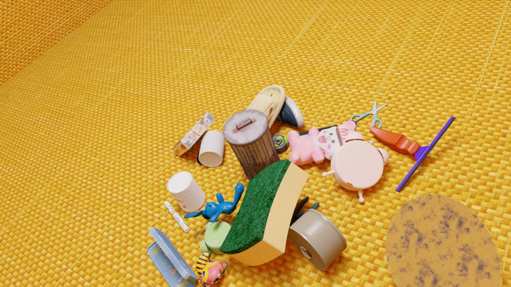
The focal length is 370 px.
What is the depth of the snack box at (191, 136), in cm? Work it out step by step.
Edge pixels: (212, 115), (176, 154)
True size parallel to the image plane ≈ 18.4 cm
Size in the image = sqrt((212 - 176)^2 + (154 - 115)^2) = 53 px
Distance = focal length * true size / size in the image = 370 * 18.4 / 53 = 128.5 cm
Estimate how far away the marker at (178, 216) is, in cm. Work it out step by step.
Edge pixels: (164, 201), (188, 232)
True size parallel to the image plane ≈ 11.8 cm
Size in the image = sqrt((188 - 164)^2 + (232 - 201)^2) = 39 px
Distance = focal length * true size / size in the image = 370 * 11.8 / 39 = 111.9 cm
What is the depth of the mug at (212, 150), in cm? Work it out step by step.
Edge pixels: (211, 130), (211, 167)
True size parallel to the image plane ≈ 12.5 cm
Size in the image = 167 - 130 = 37 px
Distance = focal length * true size / size in the image = 370 * 12.5 / 37 = 125.0 cm
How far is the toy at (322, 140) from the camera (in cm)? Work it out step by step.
Edge pixels: (287, 138), (356, 126)
True size parallel to the image plane ≈ 20.9 cm
Size in the image = sqrt((356 - 287)^2 + (138 - 126)^2) = 70 px
Distance = focal length * true size / size in the image = 370 * 20.9 / 70 = 110.5 cm
